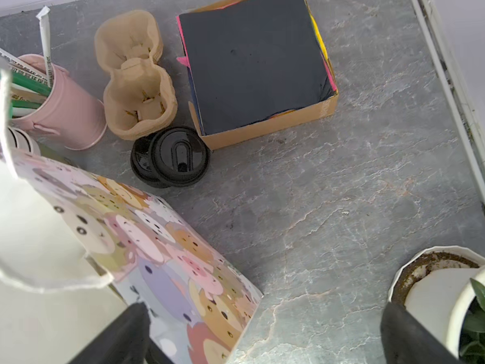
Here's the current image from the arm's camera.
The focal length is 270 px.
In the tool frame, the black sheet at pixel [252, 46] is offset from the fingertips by 1.7 cm to the left, 5.1 cm up and 39.1 cm forward.
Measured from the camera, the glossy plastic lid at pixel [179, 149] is 40.3 cm away.
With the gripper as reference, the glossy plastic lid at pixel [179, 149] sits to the left.
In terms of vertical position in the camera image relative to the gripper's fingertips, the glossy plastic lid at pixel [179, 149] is further up.
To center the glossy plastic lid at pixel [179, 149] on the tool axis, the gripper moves 12.3 cm to the left and 7.4 cm down.
